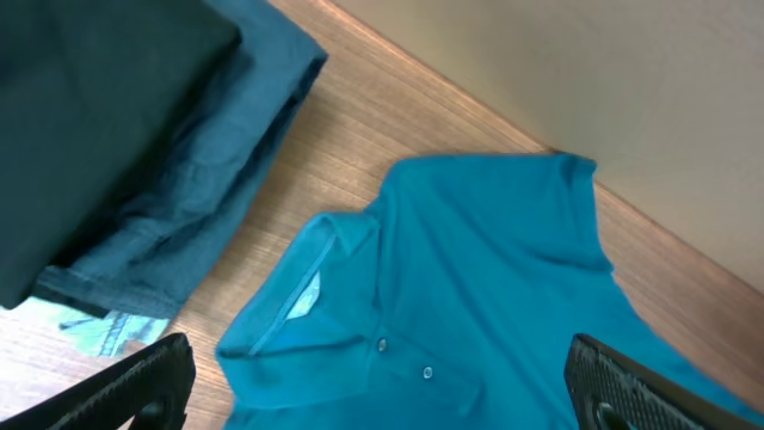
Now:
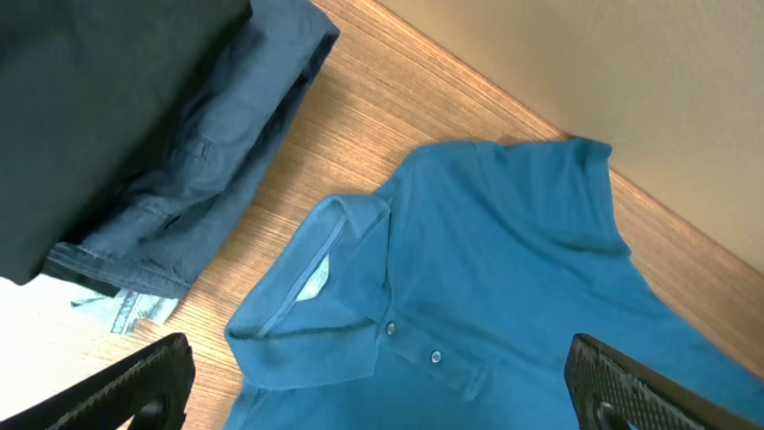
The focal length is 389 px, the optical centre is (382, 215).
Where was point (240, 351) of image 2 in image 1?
[231, 371]
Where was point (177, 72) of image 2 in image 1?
[168, 98]
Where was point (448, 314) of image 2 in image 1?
[439, 330]
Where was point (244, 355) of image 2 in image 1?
[235, 374]
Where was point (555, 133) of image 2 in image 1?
[541, 148]
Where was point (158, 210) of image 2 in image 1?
[148, 233]
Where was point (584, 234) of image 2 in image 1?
[572, 248]
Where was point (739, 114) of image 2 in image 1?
[715, 131]
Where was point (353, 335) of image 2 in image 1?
[345, 352]
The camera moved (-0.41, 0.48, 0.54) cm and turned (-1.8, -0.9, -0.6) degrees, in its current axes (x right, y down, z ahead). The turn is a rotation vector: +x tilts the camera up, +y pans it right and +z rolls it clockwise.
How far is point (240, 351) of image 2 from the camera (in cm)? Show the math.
In image 1: (231, 371)
Lens distortion: small
Corrected for the turn = (231, 371) rotated by (1.8, 0.9, 0.6) degrees = (238, 355)
Disparity in y = 355 - 351 = 4 px, too small to triangulate
Depth ~ 32.6 cm
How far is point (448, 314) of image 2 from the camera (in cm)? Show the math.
In image 1: (439, 330)
Lens distortion: small
Corrected for the turn = (439, 330) rotated by (1.8, 0.9, 0.6) degrees = (444, 318)
Disparity in x = 444 - 448 = -4 px, too small to triangulate
Depth ~ 40.7 cm
